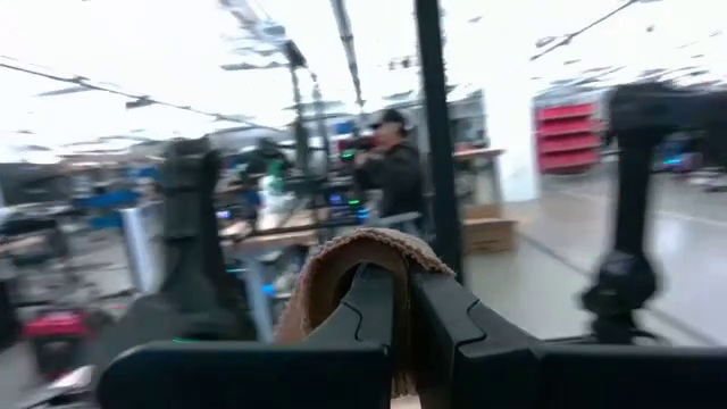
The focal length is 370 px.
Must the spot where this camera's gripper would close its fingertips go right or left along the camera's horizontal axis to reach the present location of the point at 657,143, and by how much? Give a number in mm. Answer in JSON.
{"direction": "right", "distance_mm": 393}

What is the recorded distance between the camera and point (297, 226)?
2.236 meters

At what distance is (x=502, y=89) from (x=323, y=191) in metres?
3.185

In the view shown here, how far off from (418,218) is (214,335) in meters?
2.208

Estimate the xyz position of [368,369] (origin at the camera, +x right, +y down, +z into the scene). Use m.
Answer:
(0.000, 0.015, 0.034)

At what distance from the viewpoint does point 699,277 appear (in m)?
2.573

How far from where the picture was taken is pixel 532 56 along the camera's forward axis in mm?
4740

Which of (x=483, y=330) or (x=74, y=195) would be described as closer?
(x=483, y=330)

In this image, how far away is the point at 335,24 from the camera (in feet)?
13.221

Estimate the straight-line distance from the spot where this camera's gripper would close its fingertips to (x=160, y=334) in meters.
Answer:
0.282

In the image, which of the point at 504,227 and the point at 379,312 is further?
the point at 504,227

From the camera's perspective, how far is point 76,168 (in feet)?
13.031

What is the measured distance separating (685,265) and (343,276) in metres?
3.648

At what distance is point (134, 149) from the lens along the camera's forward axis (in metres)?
4.227

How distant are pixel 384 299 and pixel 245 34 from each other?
5.031m

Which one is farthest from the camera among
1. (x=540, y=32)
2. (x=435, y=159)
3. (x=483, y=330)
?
(x=540, y=32)

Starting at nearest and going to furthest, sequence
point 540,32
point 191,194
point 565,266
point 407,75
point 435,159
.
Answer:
1. point 191,194
2. point 435,159
3. point 565,266
4. point 407,75
5. point 540,32

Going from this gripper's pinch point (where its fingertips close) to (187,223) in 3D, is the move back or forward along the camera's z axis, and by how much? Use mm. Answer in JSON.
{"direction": "forward", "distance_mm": 293}

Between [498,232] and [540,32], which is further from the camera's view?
[540,32]

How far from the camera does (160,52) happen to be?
4110 mm

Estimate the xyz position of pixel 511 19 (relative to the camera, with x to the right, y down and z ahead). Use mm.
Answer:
(1875, -2412, 4693)

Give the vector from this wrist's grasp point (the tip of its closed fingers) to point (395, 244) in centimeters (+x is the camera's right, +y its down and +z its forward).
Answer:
(-0.2, -0.9, -1.5)

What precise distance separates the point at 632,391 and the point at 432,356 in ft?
0.146

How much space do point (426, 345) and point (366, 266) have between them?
0.99 inches

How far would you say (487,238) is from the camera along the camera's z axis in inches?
150.19

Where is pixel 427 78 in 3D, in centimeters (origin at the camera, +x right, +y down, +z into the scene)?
(8.2, -17.1, 48.9)

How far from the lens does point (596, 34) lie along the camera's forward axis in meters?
4.576
